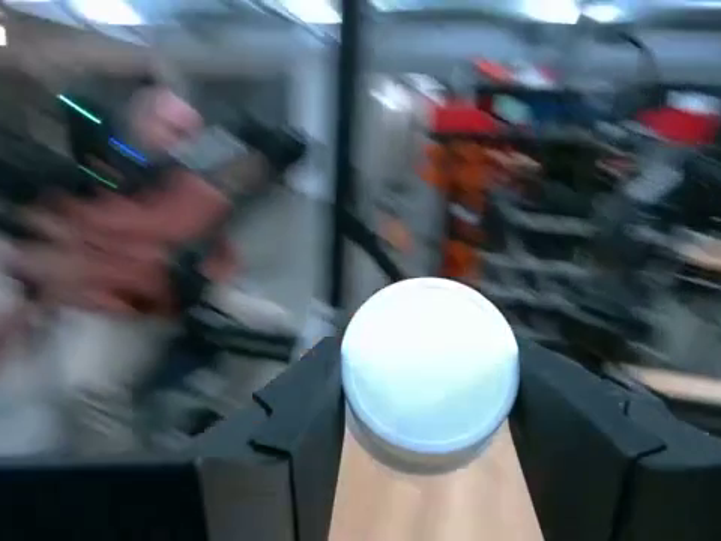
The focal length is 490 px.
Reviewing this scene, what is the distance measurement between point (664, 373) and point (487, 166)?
6.459 feet

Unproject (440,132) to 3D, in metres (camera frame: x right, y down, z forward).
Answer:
(0.432, -0.737, 2.588)

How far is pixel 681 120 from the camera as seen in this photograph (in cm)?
199.3

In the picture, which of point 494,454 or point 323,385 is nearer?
point 323,385

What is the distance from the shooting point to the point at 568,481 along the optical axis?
7.3cm

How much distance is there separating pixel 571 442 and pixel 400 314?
3.8 cm

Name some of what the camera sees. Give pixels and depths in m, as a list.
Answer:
- bottle (428, 370): 0.090 m

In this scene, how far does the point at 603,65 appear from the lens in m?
3.924

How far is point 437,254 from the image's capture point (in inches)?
109.27

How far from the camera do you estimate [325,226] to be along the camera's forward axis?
2.137 ft

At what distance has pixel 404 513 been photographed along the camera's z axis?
0.452m

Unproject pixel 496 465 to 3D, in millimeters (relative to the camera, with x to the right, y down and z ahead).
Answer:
(149, 213, 524)

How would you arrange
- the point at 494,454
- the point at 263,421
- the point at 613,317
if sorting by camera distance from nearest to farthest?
the point at 263,421
the point at 494,454
the point at 613,317

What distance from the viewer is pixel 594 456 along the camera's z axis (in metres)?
0.066

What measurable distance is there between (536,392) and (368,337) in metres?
0.032

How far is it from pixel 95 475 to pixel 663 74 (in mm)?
4858

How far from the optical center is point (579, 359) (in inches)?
25.42

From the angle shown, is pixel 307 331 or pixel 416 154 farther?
pixel 416 154
